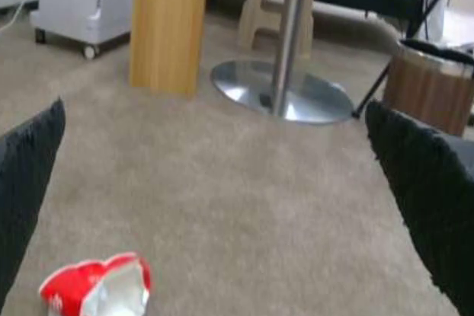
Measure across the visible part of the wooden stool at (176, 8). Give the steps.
Physical span: about 23.5 cm
Opposite edges: (133, 5), (204, 10)
Span in the image = sqrt((204 - 133)^2 + (10 - 5)^2) = 71 px
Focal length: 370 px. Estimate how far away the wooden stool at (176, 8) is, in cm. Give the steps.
Depth = focal length * physical span / span in the image = 370 * 23.5 / 71 = 122.5 cm
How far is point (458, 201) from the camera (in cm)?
8.7
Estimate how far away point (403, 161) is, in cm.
10.7
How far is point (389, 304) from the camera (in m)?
0.631
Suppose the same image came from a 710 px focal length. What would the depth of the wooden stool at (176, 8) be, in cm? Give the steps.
Depth = focal length * physical span / span in the image = 710 * 23.5 / 71 = 235.0 cm
